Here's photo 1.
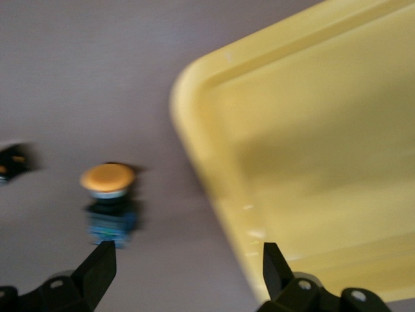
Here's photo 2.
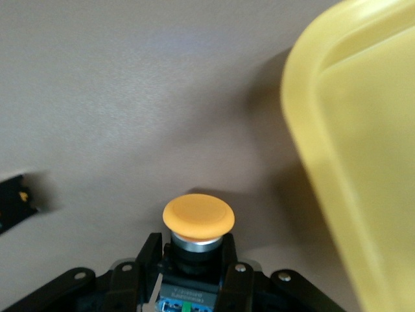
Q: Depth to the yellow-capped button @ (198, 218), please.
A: 0.130 m
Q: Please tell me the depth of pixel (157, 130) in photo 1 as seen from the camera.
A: 0.219 m
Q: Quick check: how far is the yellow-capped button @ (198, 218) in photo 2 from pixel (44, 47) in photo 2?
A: 0.136 m
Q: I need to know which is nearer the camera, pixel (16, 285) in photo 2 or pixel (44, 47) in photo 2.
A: pixel (44, 47) in photo 2
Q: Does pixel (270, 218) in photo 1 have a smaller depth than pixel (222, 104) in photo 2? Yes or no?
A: no
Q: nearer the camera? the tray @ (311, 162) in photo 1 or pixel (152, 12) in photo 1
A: pixel (152, 12) in photo 1
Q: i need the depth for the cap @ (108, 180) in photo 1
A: 0.218 m
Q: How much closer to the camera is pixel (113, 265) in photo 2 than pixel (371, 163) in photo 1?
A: 0.035 m
